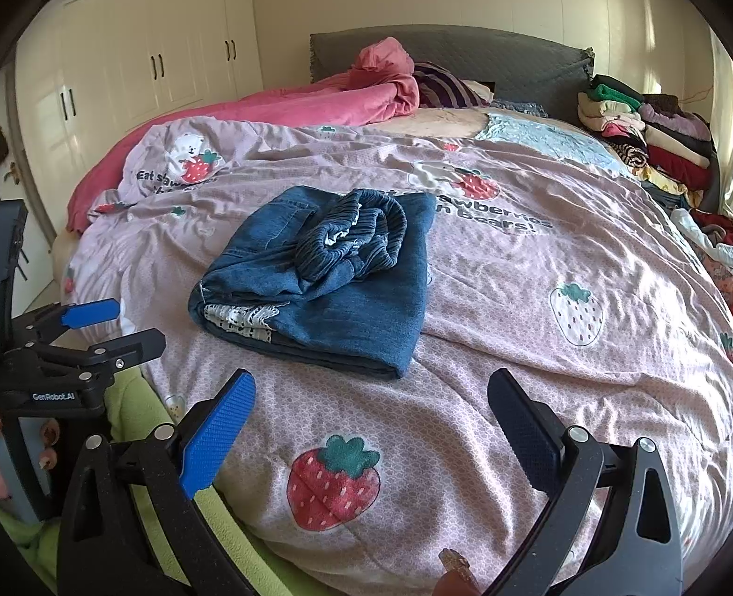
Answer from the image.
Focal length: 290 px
what depth is the spot at 399,351 at
about 17.8 centimeters
Looking at this photo, what's the depth of the spot at 282,178?
about 45.8 centimeters
what depth is the spot at 201,166 at
about 52.6 centimeters
What distance separates the spot at 511,505 from the camera?
about 11.8 centimeters
Depth reading at the spot at 334,483?
about 14.8 centimeters
Which is farther out, the spot at 378,421 or the spot at 484,116?
the spot at 484,116
